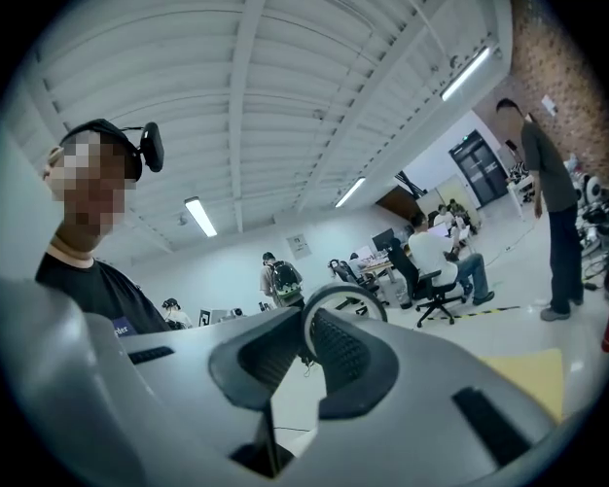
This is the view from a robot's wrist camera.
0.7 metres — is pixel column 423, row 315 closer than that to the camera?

No.

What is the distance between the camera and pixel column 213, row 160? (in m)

1.56 metres.

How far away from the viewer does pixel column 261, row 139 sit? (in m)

1.59 metres.

